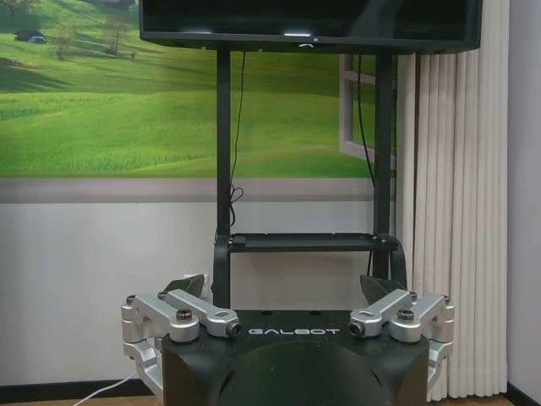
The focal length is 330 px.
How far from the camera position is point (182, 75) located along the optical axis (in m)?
1.128

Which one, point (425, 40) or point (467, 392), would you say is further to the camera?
point (467, 392)

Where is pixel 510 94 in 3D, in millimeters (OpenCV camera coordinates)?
(839, -378, 1119)

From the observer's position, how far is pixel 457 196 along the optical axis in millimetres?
1095

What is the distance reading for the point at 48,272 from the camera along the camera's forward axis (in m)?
1.125

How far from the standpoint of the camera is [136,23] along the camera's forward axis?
1104 millimetres

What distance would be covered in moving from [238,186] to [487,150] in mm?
845

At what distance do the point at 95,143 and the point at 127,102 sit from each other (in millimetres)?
173

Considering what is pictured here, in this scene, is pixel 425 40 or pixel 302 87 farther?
pixel 302 87

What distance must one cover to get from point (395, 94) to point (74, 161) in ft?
3.663

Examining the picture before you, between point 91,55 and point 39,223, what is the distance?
593 mm

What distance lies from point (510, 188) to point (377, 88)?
1.906 ft

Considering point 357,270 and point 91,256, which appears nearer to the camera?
point 91,256

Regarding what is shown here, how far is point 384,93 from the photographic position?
41.56 inches

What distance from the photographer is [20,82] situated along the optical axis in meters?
1.079

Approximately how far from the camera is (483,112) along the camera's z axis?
108.6 cm

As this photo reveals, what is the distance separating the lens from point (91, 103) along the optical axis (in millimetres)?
1105

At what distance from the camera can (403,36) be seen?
0.935m

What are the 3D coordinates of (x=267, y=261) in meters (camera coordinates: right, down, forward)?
(0.007, 0.205, 1.195)

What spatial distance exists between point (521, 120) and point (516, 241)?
0.405 metres

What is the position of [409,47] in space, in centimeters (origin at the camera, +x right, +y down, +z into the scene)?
(41.5, -45.3, 94.5)
